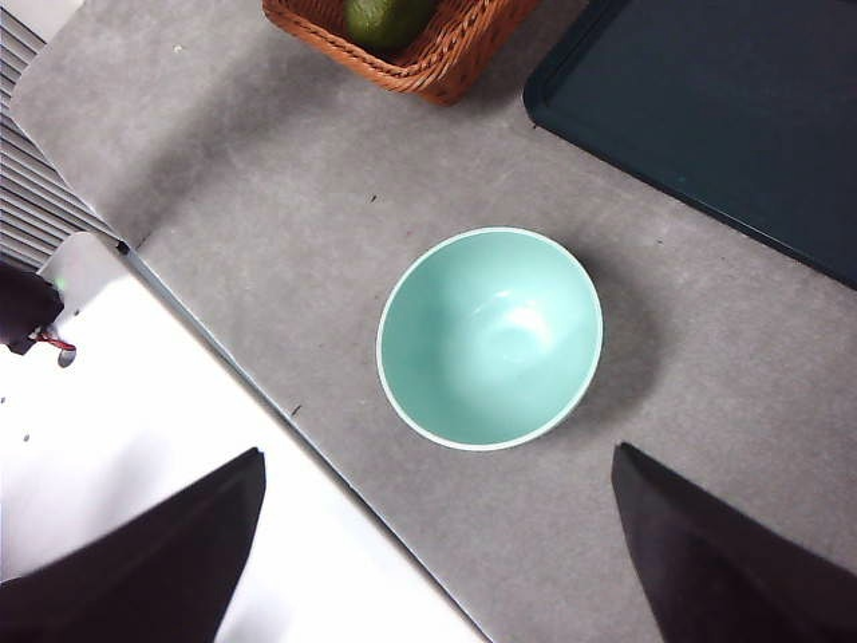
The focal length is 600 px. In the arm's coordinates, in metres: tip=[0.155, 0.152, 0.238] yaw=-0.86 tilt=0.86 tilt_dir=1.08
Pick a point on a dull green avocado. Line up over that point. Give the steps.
Dull green avocado: pixel (376, 23)
Spot straight below the gripper: (602, 540)
Error right in the image ≈ -0.116 m
Error up in the image ≈ 0.345 m
Image right, in the arm's axes = (cos(yaw), sin(yaw)) = (cos(-0.86), sin(-0.86)) = (0.652, -0.758)
Image up, in the arm's axes = (-sin(yaw), cos(yaw)) = (0.758, 0.652)
Move = error right × image right + error up × image up = -0.116 × (0.652, -0.758) + 0.345 × (0.758, 0.652) = (0.186, 0.313) m
Goal = tip + move = (0.155, 0.152) + (0.186, 0.313) = (0.341, 0.465) m
Length of the move = √(0.186² + 0.313²) = 0.364 m
Lined up before the move (within 0.02 m)? 0.364 ≥ 0.02, so no
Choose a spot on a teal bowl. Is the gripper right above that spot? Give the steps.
Teal bowl: pixel (489, 331)
Spot straight below the gripper: (602, 540)
Error right in the image ≈ -0.053 m
Error up in the image ≈ 0.117 m
Image right, in the arm's axes = (cos(yaw), sin(yaw)) = (cos(-0.86), sin(-0.86)) = (0.652, -0.758)
Image up, in the arm's axes = (-sin(yaw), cos(yaw)) = (0.758, 0.652)
Move = error right × image right + error up × image up = -0.053 × (0.652, -0.758) + 0.117 × (0.758, 0.652) = (0.054, 0.116) m
Goal = tip + move = (0.155, 0.152) + (0.054, 0.116) = (0.209, 0.268) m
Length of the move = √(0.054² + 0.116²) = 0.128 m
Lined up (within 0.02 m)? 0.128 ≥ 0.02, so no
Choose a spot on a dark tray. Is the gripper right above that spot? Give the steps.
Dark tray: pixel (718, 101)
Spot straight below the gripper: (602, 540)
Error right in the image ≈ 0.093 m
Error up in the image ≈ 0.243 m
Image right, in the arm's axes = (cos(yaw), sin(yaw)) = (cos(-0.86), sin(-0.86)) = (0.652, -0.758)
Image up, in the arm's axes = (-sin(yaw), cos(yaw)) = (0.758, 0.652)
Move = error right × image right + error up × image up = 0.093 × (0.652, -0.758) + 0.243 × (0.758, 0.652) = (0.245, 0.088) m
Goal = tip + move = (0.155, 0.152) + (0.245, 0.088) = (0.400, 0.240) m
Length of the move = √(0.245² + 0.088²) = 0.260 m
Lined up (within 0.02 m)? 0.260 ≥ 0.02, so no
